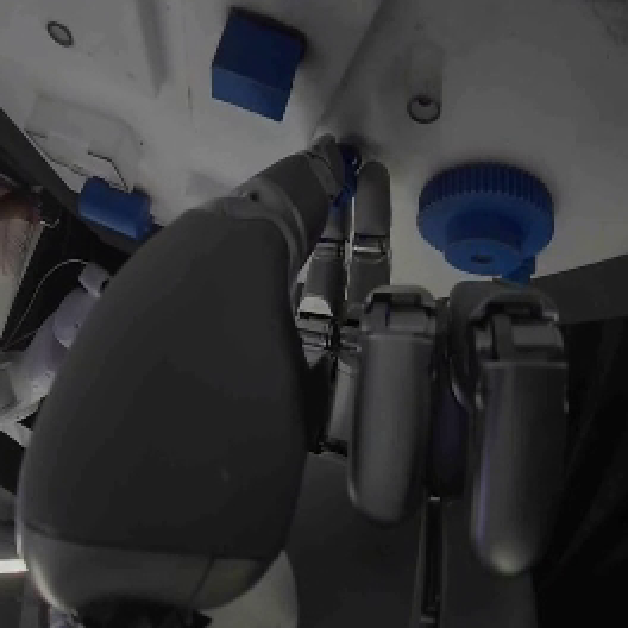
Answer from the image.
### Say the depth of the blue toothed wheel at (479, 215). [centimeters] Tell me briefly.
Estimated at 12.6 cm.

### What's the camera's distance to point (265, 48) (centimeters)? Tell me briefly.
Point (265, 48) sits about 7.4 cm away.

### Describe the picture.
A dark grey robot hand reaches over a pale work surface with several blue parts on it, including a block, a cylinder and a toothed wheel.

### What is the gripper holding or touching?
It appears to be pinching a small blue object between its thumb and fingers.

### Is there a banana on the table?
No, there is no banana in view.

